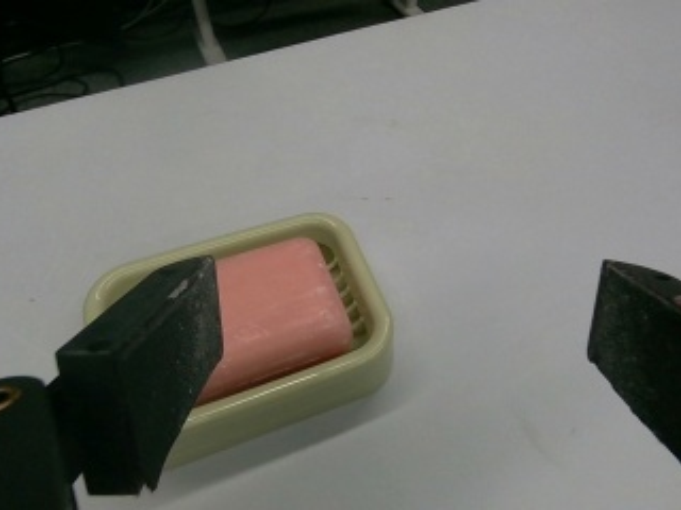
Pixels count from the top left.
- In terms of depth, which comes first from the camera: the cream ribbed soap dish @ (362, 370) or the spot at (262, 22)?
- Going with the cream ribbed soap dish @ (362, 370).
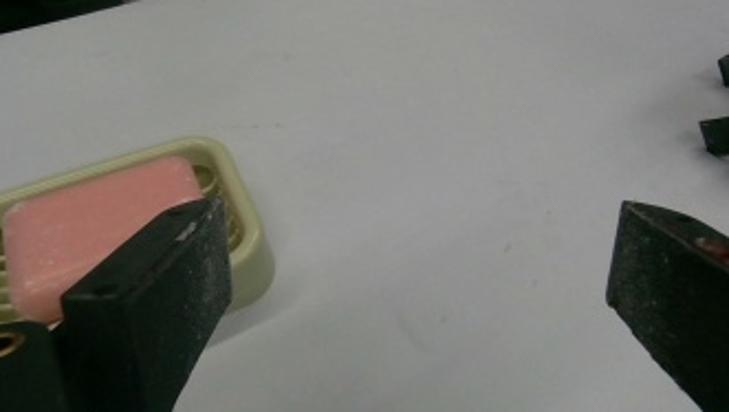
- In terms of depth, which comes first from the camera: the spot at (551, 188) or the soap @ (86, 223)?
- Going with the soap @ (86, 223).
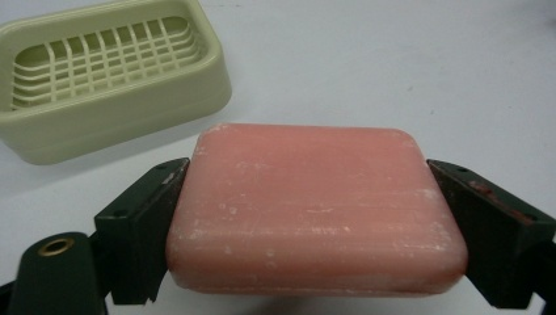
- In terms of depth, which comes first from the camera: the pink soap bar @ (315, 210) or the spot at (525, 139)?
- Going with the pink soap bar @ (315, 210).
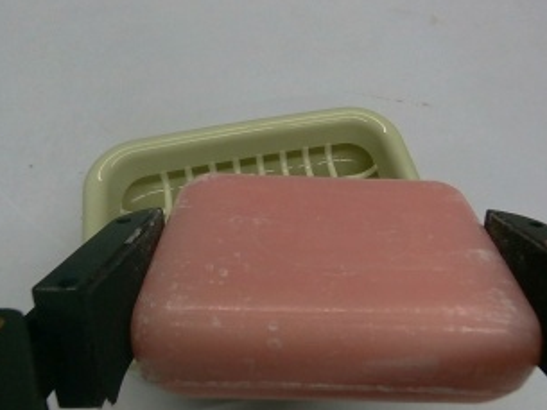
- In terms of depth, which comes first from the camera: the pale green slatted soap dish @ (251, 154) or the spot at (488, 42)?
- Going with the pale green slatted soap dish @ (251, 154).
